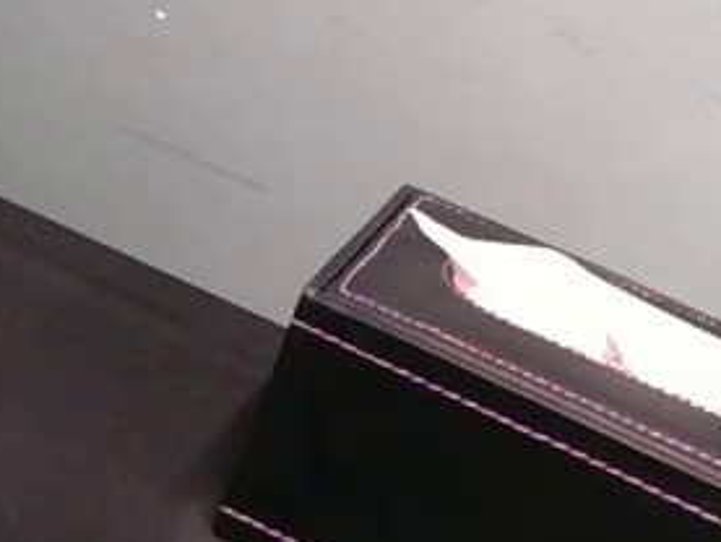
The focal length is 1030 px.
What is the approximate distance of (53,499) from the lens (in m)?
0.32

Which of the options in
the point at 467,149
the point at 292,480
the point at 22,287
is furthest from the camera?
the point at 467,149

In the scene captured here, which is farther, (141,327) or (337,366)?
(141,327)

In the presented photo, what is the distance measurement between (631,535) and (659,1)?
0.42 m

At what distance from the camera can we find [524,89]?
665mm

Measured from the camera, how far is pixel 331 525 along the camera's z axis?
320 millimetres

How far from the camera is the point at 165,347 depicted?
1.385 ft

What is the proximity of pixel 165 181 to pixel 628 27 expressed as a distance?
1.109ft

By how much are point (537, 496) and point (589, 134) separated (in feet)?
1.34

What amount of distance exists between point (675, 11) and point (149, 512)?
0.45 m

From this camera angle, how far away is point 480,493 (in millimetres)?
300

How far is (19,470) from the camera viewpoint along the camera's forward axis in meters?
0.33

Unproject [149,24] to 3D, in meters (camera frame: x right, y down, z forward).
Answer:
(-0.150, -0.174, 0.720)

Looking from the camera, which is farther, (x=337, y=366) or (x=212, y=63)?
(x=212, y=63)

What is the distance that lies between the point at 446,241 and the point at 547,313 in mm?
42

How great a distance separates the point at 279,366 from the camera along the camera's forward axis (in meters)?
0.31

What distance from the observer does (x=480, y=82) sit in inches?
26.45

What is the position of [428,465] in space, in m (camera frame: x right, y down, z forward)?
(0.019, 0.057, 0.302)

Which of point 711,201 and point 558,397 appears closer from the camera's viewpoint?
point 558,397

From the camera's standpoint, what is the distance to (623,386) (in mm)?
313

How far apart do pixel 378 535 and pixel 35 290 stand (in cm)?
19.5

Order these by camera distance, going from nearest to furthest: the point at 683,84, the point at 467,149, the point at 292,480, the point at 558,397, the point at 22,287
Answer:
the point at 558,397 < the point at 292,480 < the point at 22,287 < the point at 683,84 < the point at 467,149

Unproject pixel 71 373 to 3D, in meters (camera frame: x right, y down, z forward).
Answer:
(-0.110, 0.039, 0.383)
